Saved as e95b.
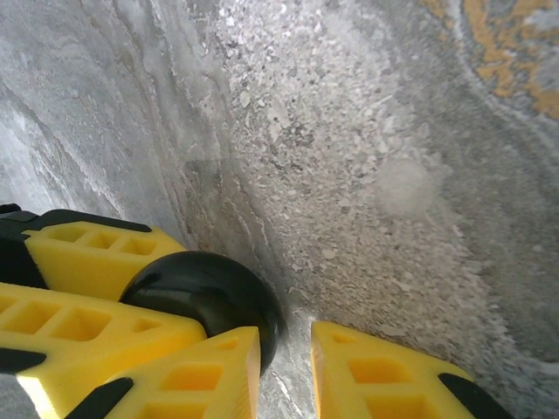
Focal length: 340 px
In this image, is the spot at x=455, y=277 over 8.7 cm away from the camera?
No
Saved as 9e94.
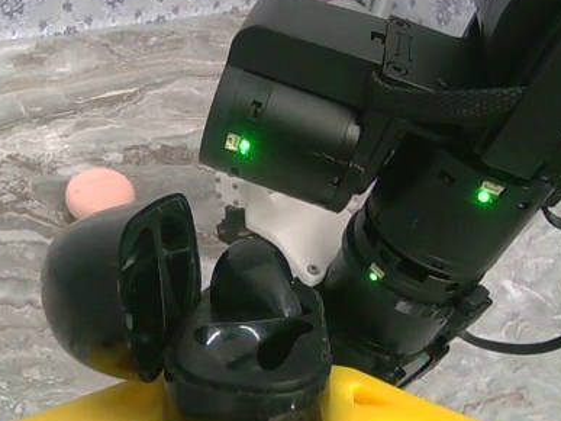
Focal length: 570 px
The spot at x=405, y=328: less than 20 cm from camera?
No
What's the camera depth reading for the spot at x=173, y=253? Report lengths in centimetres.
It's roughly 8.9 cm from the lens.
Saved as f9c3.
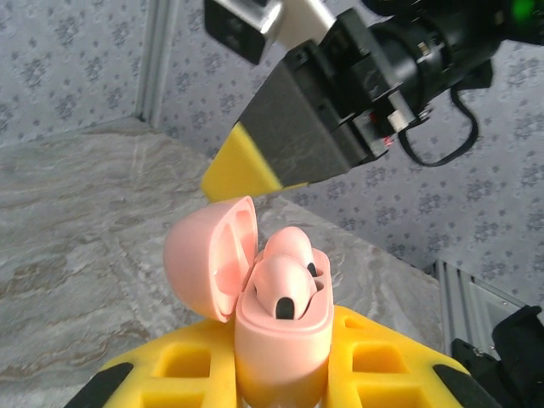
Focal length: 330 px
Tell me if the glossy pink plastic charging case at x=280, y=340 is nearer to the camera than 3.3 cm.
No
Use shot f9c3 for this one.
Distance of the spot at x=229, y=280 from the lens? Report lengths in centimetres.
Maybe 7.0 cm.
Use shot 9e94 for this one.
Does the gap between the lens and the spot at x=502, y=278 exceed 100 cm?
No
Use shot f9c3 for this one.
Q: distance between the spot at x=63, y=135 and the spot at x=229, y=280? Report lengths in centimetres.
Approximately 64.8 cm.
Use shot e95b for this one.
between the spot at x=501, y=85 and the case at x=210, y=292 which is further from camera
The case at x=210, y=292 sits farther back.
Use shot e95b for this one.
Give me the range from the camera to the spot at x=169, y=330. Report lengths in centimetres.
It's about 8.5 cm away.
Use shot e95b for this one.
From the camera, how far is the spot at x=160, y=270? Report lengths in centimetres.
Looks like 9.6 cm.
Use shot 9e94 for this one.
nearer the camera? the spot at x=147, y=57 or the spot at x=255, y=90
The spot at x=255, y=90, it seems.
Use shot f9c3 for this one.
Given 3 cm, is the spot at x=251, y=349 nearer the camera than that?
No
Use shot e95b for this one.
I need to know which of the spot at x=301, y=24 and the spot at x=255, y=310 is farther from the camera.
I'd go with the spot at x=255, y=310.
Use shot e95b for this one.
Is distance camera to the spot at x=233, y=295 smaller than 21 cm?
Yes
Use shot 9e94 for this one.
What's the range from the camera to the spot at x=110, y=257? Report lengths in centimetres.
I'd estimate 6.5 cm.
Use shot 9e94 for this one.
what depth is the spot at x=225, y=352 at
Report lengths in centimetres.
Roughly 7.4 cm.
